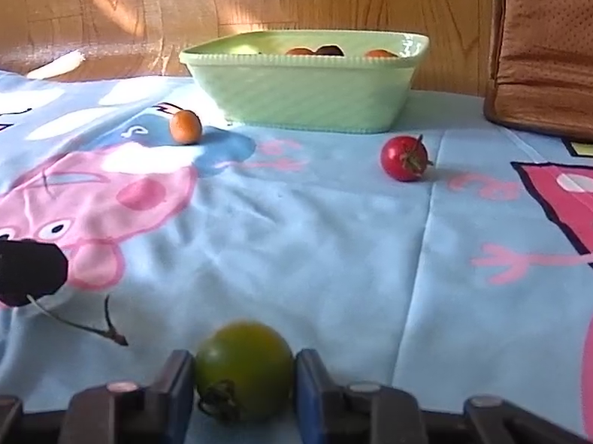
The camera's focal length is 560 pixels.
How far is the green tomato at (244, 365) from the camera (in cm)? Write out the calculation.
Physical span ≈ 2.7 cm
Edges: (244, 321), (244, 424)
Apparent span = 424 − 321 = 103 px
Distance = focal length × physical span ÷ apparent span = 560 × 2.7 ÷ 103 = 14.7 cm
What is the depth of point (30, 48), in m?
0.670
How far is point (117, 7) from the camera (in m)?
0.603
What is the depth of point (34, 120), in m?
0.471
